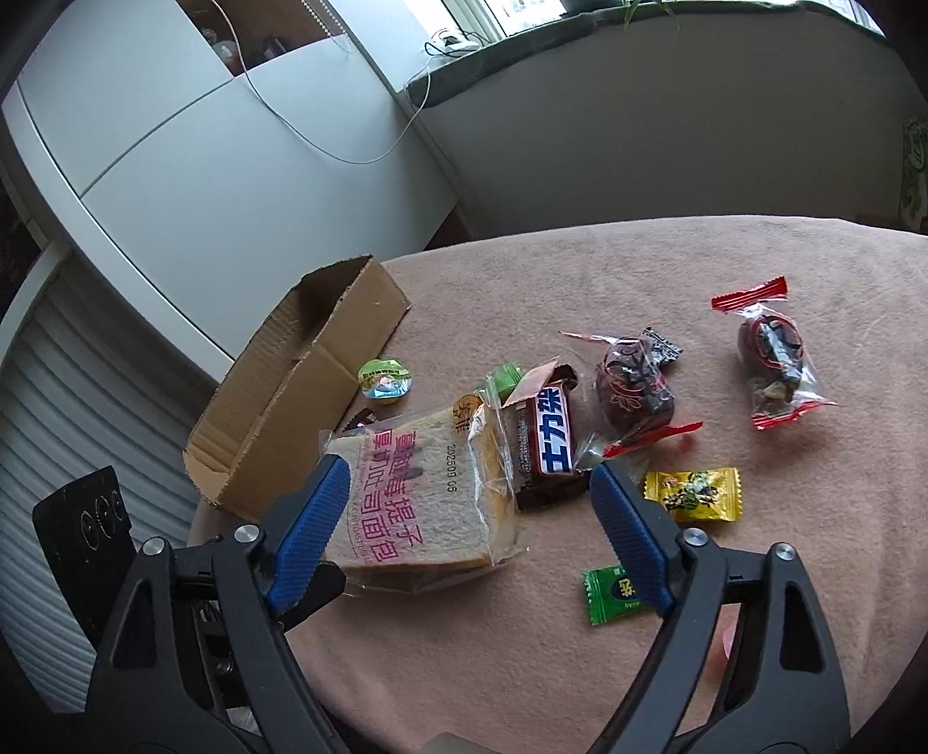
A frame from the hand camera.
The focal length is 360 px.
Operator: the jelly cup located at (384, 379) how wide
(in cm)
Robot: 4
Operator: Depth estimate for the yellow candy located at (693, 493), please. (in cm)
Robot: 12
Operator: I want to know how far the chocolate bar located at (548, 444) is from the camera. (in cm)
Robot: 17
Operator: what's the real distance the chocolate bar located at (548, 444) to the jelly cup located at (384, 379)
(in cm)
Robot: 14
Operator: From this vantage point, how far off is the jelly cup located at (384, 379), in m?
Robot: 0.26
